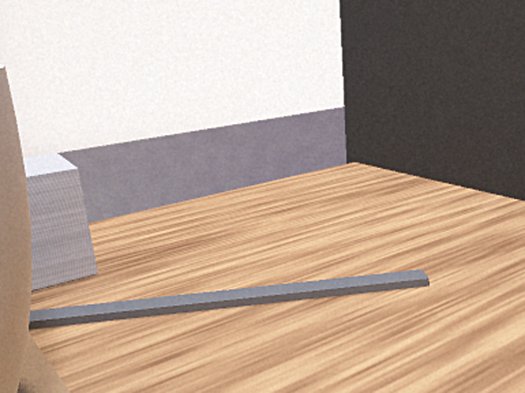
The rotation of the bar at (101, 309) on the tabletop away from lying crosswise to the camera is 2°.
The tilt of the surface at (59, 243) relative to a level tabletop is 90°.
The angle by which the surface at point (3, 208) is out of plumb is 5°.
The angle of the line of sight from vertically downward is 74°.
